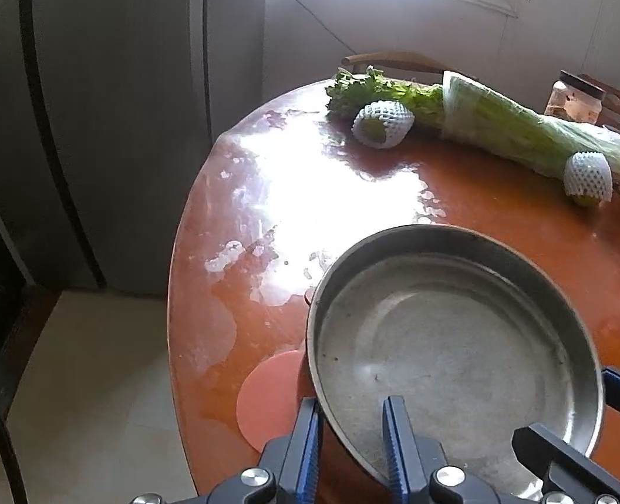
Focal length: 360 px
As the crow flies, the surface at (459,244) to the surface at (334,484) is 5.2 inches.
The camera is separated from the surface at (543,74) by 43.6 inches.
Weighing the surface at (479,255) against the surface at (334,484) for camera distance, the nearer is the surface at (334,484).
